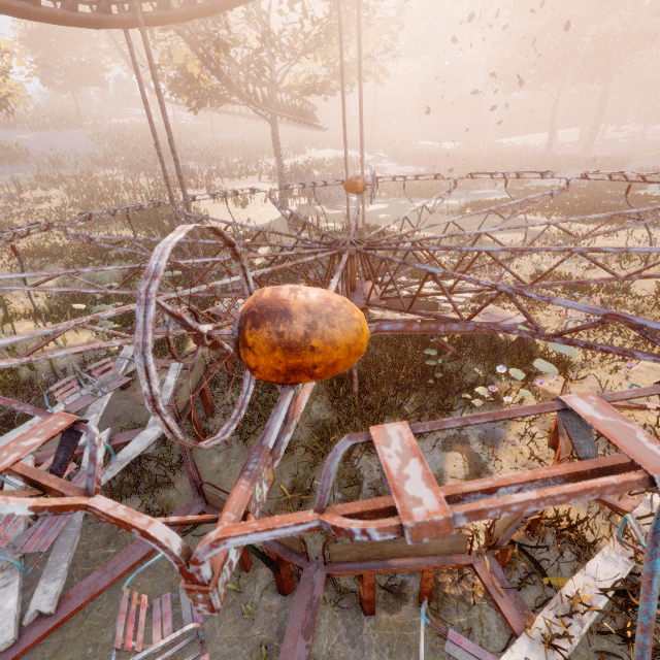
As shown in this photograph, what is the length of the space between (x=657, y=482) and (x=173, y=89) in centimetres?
2747

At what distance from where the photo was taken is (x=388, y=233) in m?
17.7

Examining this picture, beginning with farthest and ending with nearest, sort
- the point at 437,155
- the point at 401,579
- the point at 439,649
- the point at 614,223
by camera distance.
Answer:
1. the point at 437,155
2. the point at 614,223
3. the point at 401,579
4. the point at 439,649

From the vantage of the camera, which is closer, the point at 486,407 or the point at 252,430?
the point at 486,407

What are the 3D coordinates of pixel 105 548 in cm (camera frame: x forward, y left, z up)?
(511, 347, -338)

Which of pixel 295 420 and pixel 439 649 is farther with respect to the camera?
pixel 439 649

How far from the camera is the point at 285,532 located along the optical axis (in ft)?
2.37

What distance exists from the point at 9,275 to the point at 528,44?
197 feet

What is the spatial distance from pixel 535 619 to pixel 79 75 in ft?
217

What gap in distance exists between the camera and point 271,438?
126 centimetres

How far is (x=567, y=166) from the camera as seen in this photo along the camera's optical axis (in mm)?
39344

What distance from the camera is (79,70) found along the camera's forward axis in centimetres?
4319

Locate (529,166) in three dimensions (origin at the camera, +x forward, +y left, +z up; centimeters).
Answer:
(4300, -2600, 2130)

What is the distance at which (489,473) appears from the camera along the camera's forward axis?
17.3ft

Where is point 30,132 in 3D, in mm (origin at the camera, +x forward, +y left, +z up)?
(41469, 37646, 24816)

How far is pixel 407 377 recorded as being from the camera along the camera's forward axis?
297 inches

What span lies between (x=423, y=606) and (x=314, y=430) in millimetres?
4278

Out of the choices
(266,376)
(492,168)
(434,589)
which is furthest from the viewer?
(492,168)

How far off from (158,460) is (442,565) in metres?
5.41

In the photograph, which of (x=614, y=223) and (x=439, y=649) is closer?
(x=439, y=649)

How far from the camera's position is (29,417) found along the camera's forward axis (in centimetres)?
707

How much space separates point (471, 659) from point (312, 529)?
2.81 m

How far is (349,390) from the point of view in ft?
23.3
